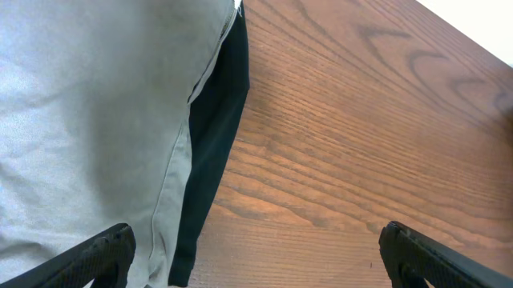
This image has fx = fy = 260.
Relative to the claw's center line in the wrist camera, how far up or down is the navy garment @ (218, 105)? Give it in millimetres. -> Up 2 mm.
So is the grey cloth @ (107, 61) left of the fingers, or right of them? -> Left.
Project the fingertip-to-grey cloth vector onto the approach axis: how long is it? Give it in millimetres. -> 120 mm.
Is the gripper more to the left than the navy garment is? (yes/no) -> No.
